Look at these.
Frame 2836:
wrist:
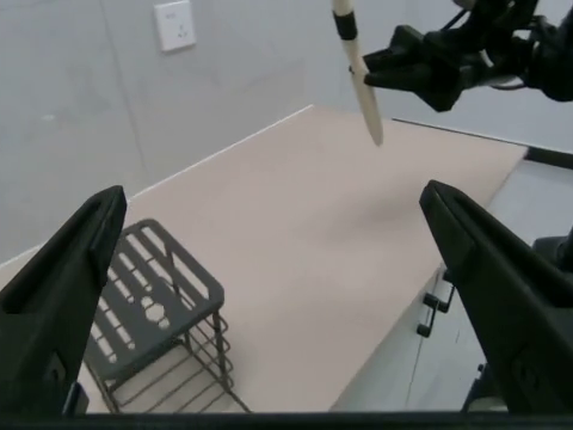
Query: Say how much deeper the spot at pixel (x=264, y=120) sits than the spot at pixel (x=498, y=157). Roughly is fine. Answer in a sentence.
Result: The spot at pixel (x=264, y=120) is 180 millimetres farther back.
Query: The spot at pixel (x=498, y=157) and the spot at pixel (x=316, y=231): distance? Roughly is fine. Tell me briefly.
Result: Approximately 491 millimetres.
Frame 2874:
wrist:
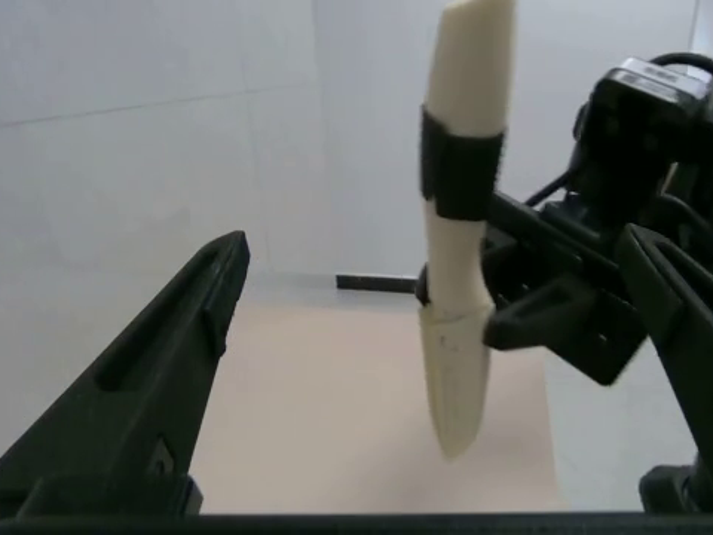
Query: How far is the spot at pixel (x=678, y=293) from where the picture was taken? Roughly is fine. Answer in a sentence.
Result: Its depth is about 96 millimetres.
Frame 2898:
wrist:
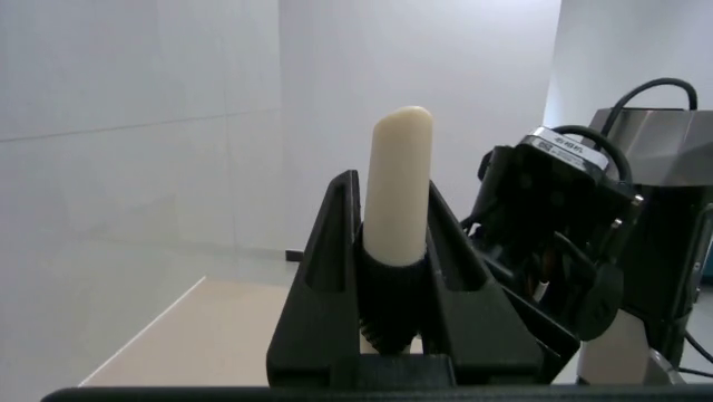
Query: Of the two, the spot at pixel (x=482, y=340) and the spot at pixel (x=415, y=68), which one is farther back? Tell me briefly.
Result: Looks like the spot at pixel (x=415, y=68).
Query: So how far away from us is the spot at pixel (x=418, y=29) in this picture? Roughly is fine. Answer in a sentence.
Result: The camera is 1273 millimetres from the spot at pixel (x=418, y=29).
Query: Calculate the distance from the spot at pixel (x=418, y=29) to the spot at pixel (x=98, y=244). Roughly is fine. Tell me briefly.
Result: About 1176 millimetres apart.
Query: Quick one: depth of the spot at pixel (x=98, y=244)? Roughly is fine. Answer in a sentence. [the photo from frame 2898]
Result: That's 525 millimetres.
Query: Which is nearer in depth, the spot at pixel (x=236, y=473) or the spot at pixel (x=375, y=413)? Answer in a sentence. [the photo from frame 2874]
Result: I'd say the spot at pixel (x=236, y=473).
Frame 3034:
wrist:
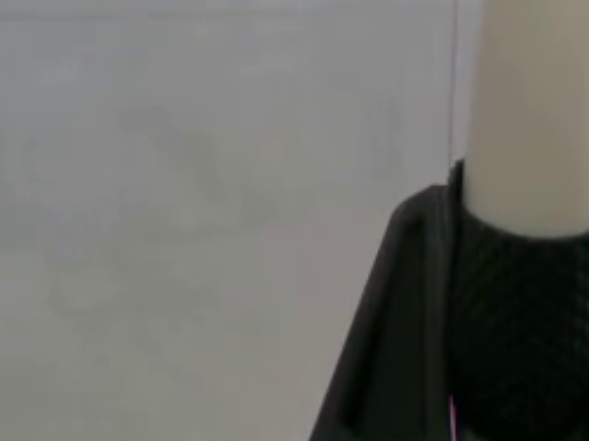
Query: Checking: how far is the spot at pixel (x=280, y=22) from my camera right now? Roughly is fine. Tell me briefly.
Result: Somewhere near 533 millimetres.
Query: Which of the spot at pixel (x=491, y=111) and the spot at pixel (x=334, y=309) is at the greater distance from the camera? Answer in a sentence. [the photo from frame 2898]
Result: The spot at pixel (x=491, y=111) is the more distant one.
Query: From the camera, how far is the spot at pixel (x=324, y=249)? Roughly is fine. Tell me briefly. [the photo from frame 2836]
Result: 640 millimetres or so.
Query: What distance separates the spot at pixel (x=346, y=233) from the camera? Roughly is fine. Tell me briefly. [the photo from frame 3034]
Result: Roughly 598 millimetres.
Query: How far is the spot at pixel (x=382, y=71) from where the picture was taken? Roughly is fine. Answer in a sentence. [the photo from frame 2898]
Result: Its depth is about 1309 millimetres.
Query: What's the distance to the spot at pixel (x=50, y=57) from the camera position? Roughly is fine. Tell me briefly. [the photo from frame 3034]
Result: 504 millimetres, roughly.
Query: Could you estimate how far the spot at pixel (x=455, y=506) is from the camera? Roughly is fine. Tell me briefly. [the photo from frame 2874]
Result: 503 millimetres from the camera.
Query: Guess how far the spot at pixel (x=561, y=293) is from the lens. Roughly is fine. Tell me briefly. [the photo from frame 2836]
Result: 87 millimetres.
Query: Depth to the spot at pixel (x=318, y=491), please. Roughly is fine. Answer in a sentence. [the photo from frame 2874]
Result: The depth is 538 millimetres.
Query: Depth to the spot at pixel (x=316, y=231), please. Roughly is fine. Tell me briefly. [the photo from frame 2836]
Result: Roughly 680 millimetres.
